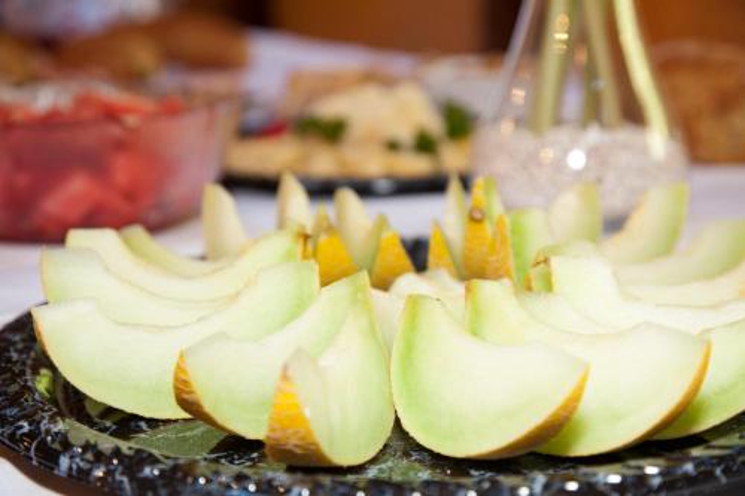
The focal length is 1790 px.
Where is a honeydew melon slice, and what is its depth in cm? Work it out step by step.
Pixel: (157, 349)
Edge pixels: (58, 367), (312, 295)
Apparent size = sqrt((312 - 58)^2 + (367 - 295)^2) = 264 px
Physical size ≈ 14.7 cm
Depth = focal length * physical size / apparent size = 1790 * 14.7 / 264 = 99.7 cm
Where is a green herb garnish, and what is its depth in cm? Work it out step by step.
Pixel: (321, 128)
Edge pixels: (295, 124), (344, 130)
Apparent size = sqrt((344 - 295)^2 + (130 - 124)^2) = 49 px
Physical size ≈ 4.9 cm
Depth = focal length * physical size / apparent size = 1790 * 4.9 / 49 = 179.0 cm
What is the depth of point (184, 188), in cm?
151.5
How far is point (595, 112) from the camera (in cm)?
143.0
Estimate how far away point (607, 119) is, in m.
1.43
